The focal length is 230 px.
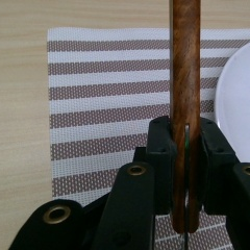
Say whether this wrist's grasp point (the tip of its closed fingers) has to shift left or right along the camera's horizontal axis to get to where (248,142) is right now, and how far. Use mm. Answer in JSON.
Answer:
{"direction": "right", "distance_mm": 64}

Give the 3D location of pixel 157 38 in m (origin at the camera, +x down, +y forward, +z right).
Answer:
(-0.079, 0.206, 0.031)

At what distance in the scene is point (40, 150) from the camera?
156 millimetres

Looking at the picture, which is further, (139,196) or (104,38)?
(104,38)

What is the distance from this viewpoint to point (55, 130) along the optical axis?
162mm

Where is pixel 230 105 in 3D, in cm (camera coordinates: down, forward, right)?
(-1.5, 16.2, 8.1)

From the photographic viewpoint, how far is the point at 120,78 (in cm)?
18.4

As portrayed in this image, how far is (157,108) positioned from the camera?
173mm

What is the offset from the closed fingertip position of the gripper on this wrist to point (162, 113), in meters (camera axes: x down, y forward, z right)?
(-0.016, 0.061, 0.001)

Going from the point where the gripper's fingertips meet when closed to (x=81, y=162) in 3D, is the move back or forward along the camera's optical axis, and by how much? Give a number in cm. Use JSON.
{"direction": "forward", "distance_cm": 4.2}

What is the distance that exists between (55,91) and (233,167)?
0.142 meters

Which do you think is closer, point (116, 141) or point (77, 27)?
point (116, 141)

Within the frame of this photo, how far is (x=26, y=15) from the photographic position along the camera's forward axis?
0.687 ft

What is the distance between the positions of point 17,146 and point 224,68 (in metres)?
0.160

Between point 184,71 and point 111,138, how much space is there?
8.9 centimetres

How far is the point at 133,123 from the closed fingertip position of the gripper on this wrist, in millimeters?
61

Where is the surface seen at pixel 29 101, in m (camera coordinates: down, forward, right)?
(-0.017, 0.172, -0.066)

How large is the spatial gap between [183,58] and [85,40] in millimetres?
137

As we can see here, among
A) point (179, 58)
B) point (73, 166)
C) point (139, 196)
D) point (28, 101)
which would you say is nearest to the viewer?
point (139, 196)

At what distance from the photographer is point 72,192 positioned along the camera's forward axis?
0.474 ft

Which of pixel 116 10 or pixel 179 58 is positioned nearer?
pixel 179 58

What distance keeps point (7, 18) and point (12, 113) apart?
0.092 m

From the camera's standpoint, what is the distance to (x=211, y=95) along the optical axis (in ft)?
0.594

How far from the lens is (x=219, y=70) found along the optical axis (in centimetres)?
19.4

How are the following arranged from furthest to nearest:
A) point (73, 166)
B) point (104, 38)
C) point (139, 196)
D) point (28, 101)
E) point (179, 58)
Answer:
point (104, 38) → point (28, 101) → point (73, 166) → point (179, 58) → point (139, 196)

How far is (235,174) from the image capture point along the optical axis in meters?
0.066

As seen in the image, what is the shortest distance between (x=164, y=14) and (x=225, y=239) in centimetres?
20.6
